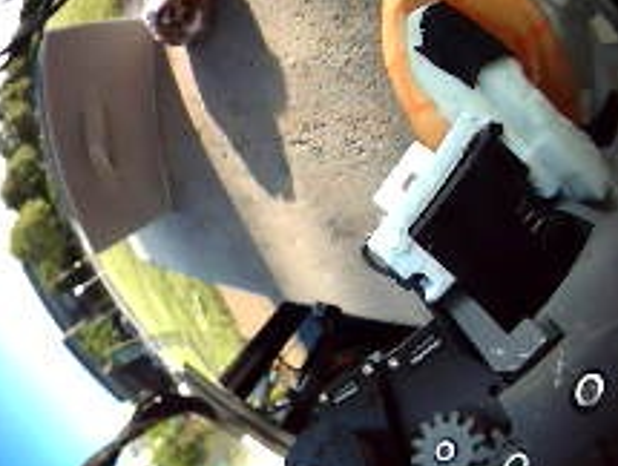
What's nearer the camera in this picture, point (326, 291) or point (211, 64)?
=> point (211, 64)
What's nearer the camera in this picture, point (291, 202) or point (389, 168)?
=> point (389, 168)
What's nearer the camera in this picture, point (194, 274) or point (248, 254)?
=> point (248, 254)
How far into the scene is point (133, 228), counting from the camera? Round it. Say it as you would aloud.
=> eleven inches
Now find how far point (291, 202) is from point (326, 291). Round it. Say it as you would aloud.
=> five inches
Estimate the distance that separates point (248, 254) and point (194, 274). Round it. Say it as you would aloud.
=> ten inches
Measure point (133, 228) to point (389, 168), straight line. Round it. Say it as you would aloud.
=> fifteen inches
